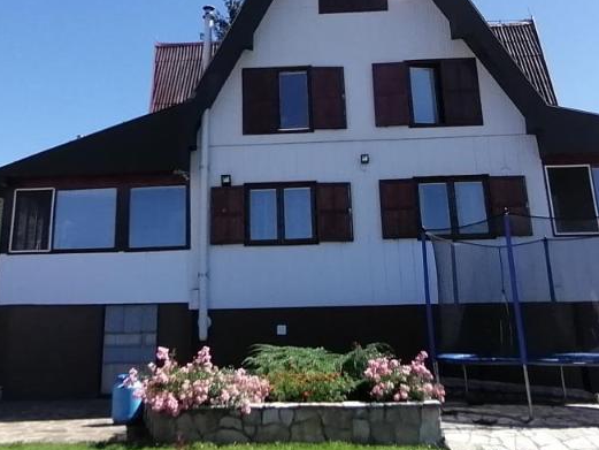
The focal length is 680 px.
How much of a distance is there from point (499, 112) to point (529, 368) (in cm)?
530

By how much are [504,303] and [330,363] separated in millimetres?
3560

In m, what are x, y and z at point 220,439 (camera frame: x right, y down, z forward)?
(-1.17, 3.00, 10.38)

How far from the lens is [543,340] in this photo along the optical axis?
13940 mm

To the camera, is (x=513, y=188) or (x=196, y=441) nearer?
(x=196, y=441)

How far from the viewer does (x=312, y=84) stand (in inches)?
598

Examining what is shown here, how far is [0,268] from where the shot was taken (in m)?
14.8

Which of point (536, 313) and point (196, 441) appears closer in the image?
point (196, 441)

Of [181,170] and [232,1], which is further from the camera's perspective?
[232,1]

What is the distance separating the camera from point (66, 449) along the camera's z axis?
965cm

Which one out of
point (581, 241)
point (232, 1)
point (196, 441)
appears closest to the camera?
point (196, 441)

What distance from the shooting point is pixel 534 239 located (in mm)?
13252

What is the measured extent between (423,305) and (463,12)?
6421 mm

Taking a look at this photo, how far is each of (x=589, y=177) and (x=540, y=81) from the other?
164 inches

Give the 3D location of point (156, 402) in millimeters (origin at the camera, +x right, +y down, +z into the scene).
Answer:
(-2087, 2501, 10333)

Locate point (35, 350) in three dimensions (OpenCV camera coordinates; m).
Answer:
(-5.59, 2.57, 14.69)

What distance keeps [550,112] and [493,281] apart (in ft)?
13.1

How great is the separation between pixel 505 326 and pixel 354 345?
2.85 m

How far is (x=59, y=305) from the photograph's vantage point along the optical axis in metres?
14.8

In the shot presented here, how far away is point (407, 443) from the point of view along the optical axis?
33.6 ft

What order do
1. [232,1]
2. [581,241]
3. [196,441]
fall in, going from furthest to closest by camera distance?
[232,1] → [581,241] → [196,441]

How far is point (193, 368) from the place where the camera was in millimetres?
10822

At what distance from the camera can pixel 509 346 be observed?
524 inches
